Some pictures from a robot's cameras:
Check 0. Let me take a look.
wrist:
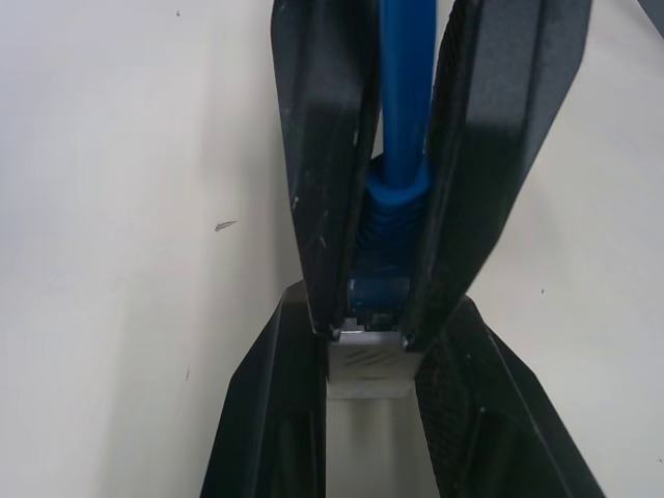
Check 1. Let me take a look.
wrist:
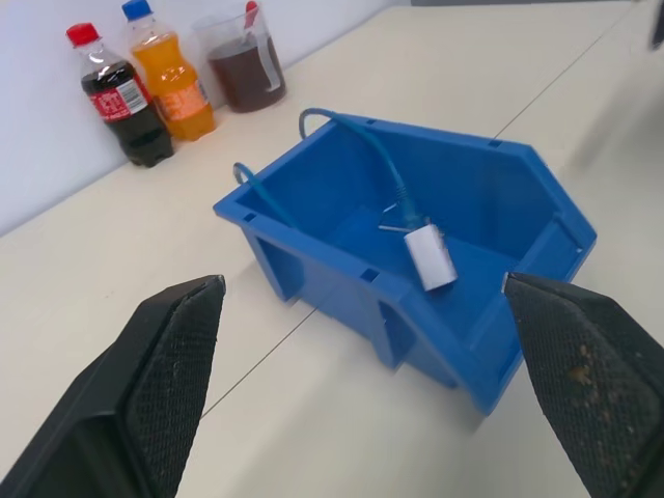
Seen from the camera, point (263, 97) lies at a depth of 0.59 m.
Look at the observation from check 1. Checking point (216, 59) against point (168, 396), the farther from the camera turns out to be point (216, 59).
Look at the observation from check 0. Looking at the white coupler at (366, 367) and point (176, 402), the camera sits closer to the white coupler at (366, 367).
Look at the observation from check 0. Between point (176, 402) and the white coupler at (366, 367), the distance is 0.05 m.
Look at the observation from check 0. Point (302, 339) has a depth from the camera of 0.07 m.
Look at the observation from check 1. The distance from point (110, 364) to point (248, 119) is 0.56 m.
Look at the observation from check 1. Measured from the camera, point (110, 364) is 0.06 m away.
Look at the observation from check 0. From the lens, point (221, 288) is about 0.11 m away.
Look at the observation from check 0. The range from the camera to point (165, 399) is 0.10 m.
